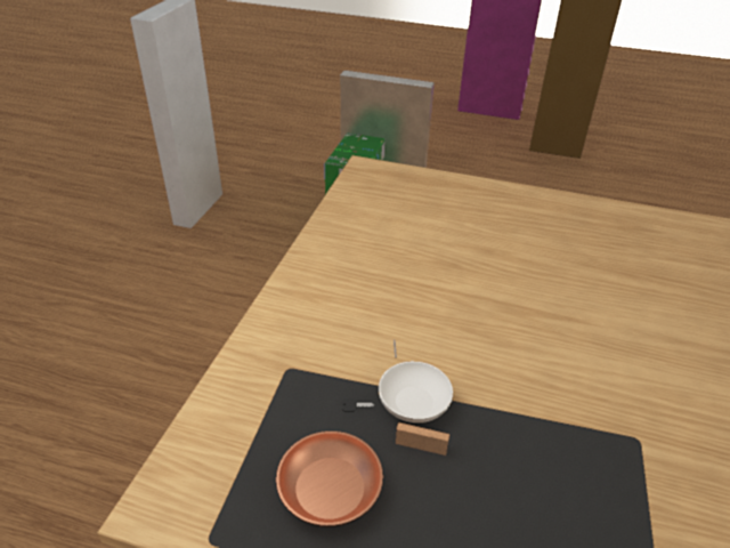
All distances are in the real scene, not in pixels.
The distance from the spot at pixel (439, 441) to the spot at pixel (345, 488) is 15.5 cm.
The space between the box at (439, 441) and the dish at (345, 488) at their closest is 5.0 cm.
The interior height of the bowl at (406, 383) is 3.1 cm.
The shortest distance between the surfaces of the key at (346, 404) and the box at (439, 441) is 7.0 cm.
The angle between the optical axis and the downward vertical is 51 degrees.
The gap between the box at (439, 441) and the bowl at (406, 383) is 1.5 cm.
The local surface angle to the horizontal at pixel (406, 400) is 0 degrees.
